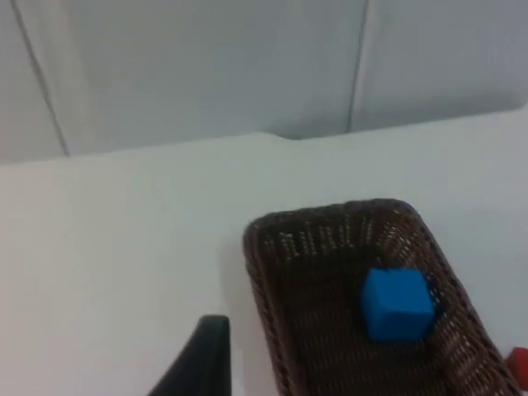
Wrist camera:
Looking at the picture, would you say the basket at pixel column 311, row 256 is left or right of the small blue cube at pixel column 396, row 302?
Left
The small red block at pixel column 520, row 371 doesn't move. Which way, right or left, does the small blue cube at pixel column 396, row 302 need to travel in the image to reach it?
Right
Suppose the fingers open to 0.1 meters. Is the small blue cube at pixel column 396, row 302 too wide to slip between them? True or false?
False
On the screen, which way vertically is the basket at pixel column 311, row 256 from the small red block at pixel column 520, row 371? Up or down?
Up
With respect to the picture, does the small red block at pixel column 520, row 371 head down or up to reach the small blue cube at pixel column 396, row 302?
Up
